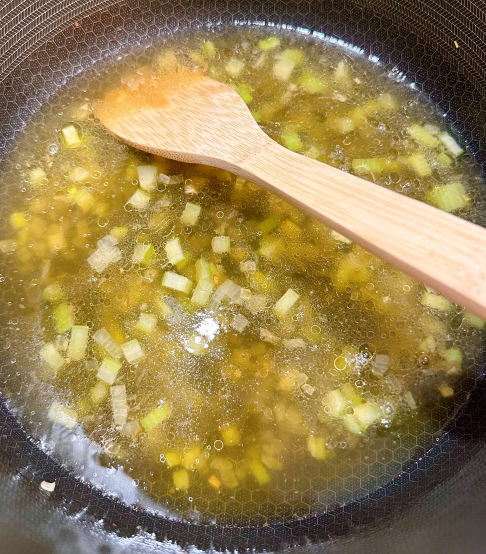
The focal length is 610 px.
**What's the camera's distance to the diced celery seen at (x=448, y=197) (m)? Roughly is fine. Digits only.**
0.26

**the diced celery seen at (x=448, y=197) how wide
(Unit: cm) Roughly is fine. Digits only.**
1

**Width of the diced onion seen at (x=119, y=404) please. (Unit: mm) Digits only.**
6

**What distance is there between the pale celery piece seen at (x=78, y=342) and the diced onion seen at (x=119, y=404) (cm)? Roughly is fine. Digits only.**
3

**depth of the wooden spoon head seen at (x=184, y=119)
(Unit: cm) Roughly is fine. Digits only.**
25

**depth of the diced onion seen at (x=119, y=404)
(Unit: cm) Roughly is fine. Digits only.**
24

